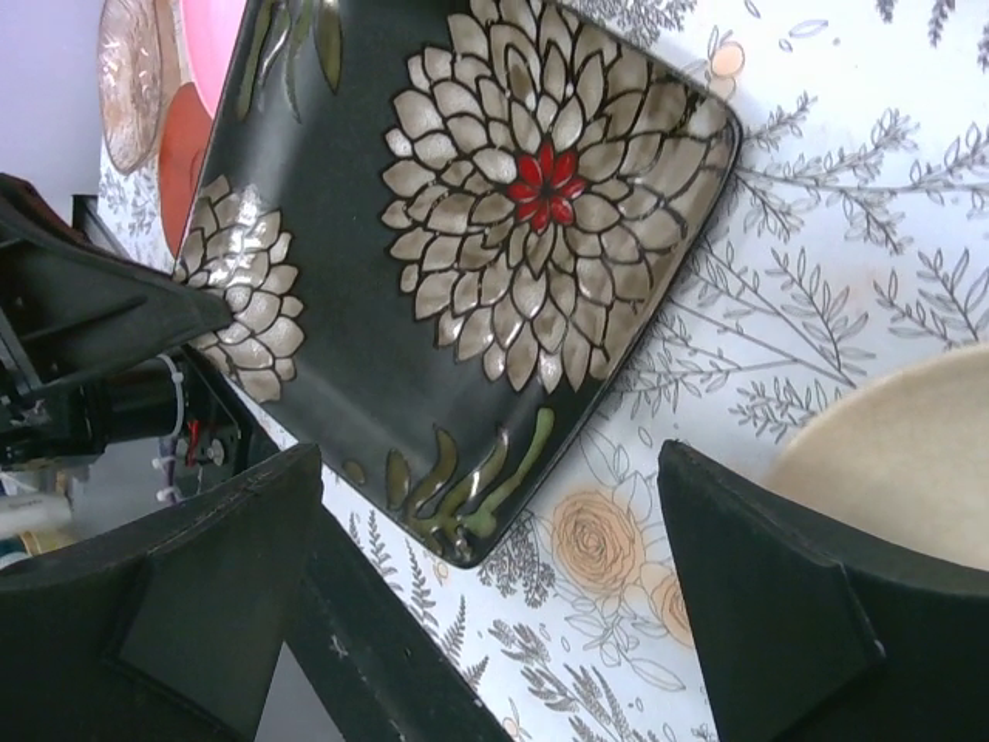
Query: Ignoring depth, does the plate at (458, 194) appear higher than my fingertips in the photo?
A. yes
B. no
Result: A
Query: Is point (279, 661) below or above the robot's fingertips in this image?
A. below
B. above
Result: A
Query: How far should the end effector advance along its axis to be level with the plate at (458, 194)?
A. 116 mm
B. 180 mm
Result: A
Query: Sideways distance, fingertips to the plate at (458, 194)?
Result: Left 13 mm
